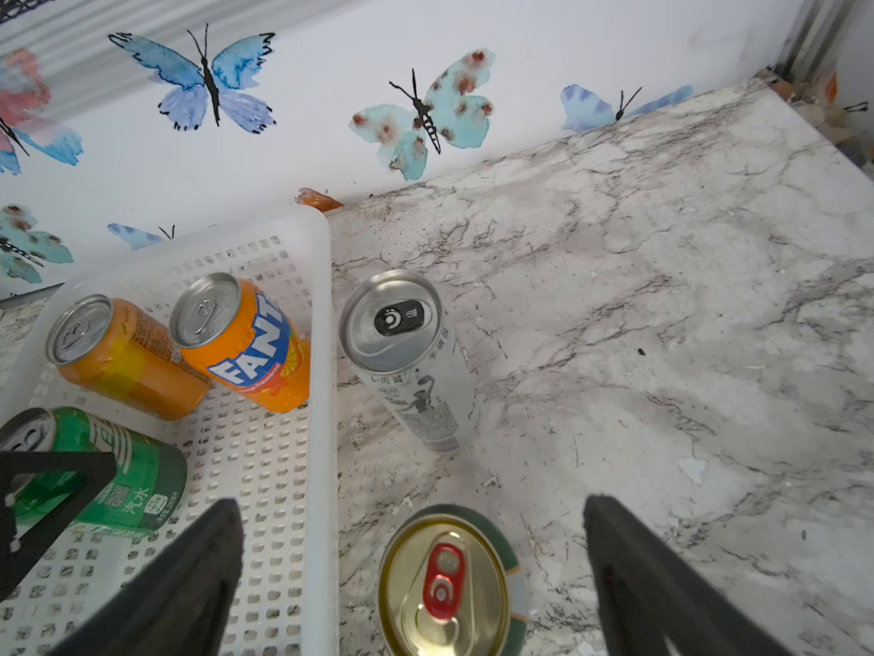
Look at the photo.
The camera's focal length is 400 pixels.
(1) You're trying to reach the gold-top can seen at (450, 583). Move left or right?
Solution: Right.
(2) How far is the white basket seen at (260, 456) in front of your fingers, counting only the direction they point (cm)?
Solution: Roughly 17.6 cm.
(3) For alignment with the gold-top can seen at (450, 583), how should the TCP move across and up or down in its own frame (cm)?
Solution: Right by 1.8 cm and down by 7.9 cm.
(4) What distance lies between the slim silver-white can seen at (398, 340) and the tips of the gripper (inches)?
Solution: Roughly 3.9 in.
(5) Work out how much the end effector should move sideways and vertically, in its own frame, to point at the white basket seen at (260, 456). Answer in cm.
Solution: Left by 12.0 cm and down by 16.8 cm.
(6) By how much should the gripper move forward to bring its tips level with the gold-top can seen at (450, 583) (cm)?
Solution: Roughly 3.3 cm.
